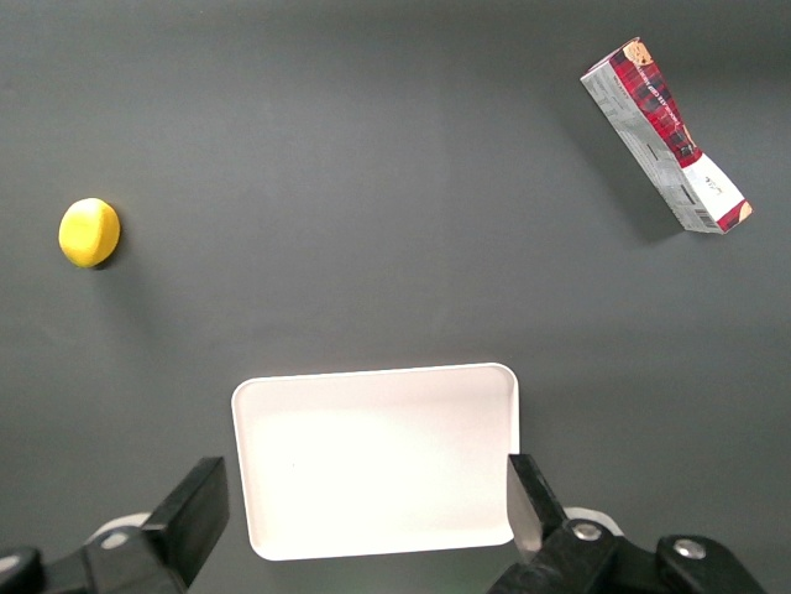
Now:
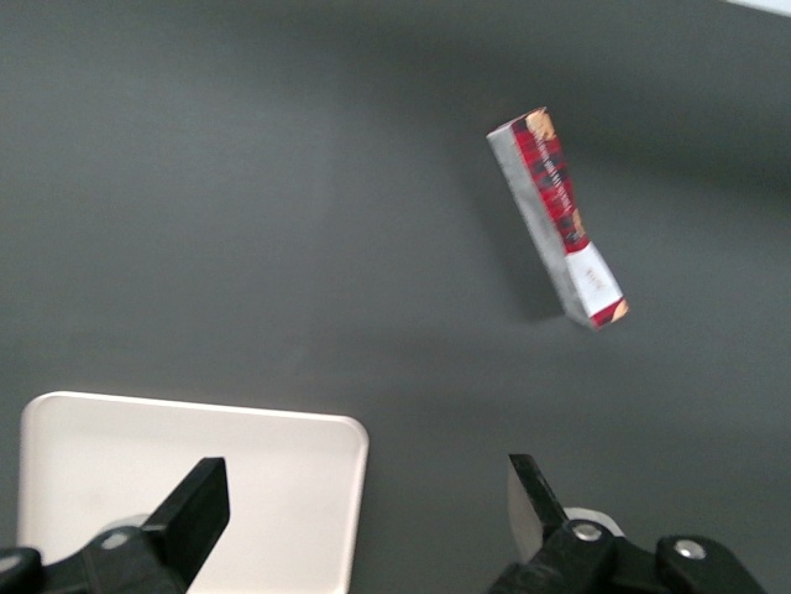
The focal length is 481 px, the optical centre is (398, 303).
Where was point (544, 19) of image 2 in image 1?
out of view
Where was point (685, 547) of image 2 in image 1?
on the gripper
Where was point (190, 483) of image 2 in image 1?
on the gripper
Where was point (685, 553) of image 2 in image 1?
on the gripper
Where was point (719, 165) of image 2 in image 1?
out of view
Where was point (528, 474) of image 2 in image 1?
on the gripper
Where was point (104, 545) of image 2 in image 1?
on the gripper
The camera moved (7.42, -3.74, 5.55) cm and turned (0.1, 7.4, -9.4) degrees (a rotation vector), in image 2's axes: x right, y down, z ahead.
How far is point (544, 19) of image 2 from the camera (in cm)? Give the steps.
In image 1: out of view, so can't triangulate
Depth by eye ≈ 49.6 cm
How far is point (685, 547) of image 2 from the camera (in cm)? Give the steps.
In image 1: it moves with the camera, so can't triangulate
Depth by eye ≈ 9.5 cm
